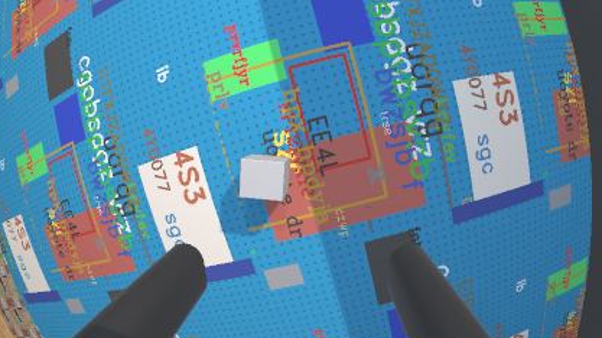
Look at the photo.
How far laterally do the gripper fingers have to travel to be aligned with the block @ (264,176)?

left by 0.047 m

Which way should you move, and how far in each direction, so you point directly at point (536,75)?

right by 0.288 m and up by 0.128 m

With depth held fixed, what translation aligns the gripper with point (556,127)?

right by 0.326 m and up by 0.062 m

